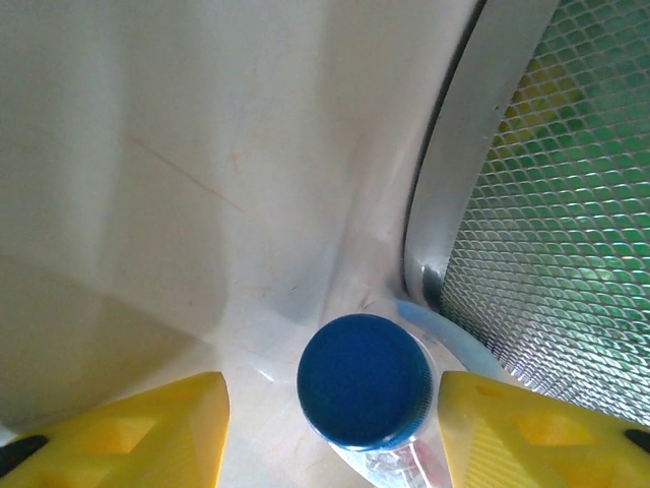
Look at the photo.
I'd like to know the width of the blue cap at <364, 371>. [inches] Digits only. 1.2
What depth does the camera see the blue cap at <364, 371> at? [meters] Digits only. 0.086
